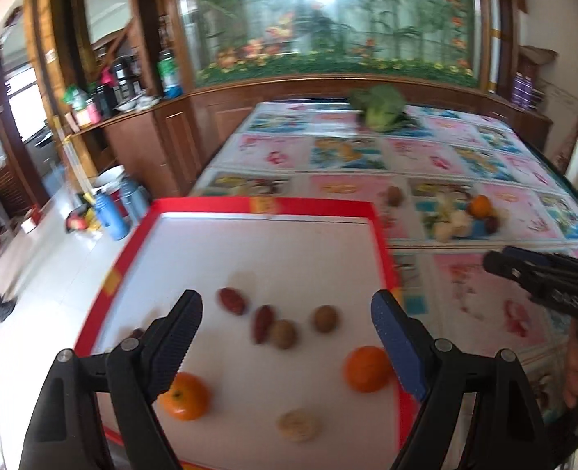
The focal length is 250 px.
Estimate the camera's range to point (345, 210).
10.7 inches
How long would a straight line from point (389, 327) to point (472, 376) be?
1.6 inches
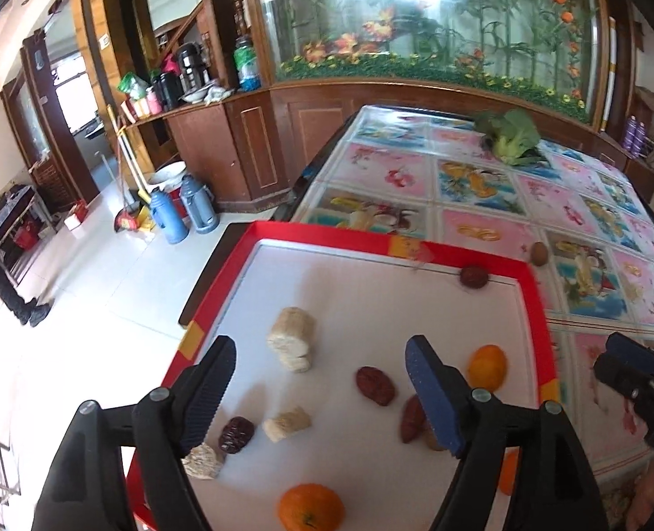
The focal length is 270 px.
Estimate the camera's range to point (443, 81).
38.3 inches
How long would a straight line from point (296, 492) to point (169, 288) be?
55.1 inches
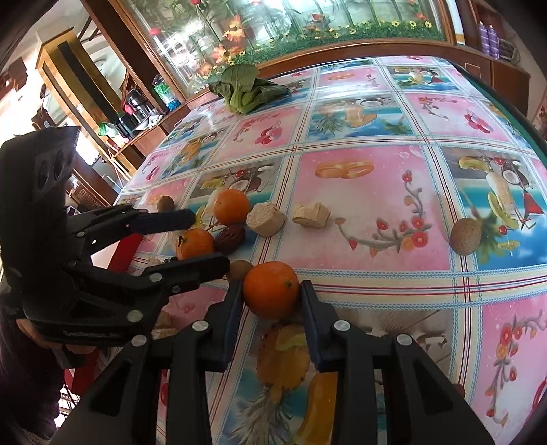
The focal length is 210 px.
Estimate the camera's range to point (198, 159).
12.6 inches
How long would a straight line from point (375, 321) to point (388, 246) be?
1.9 inches
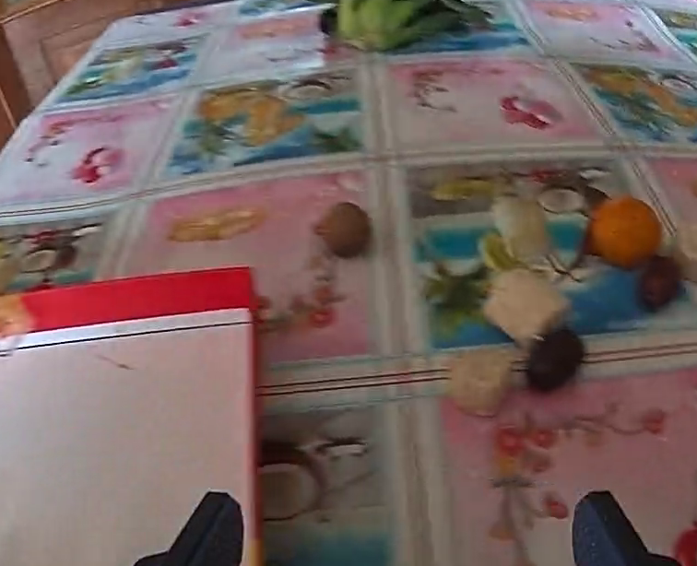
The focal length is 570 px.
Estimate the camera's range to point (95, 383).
8.5 inches
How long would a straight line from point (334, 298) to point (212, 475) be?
3.7 inches
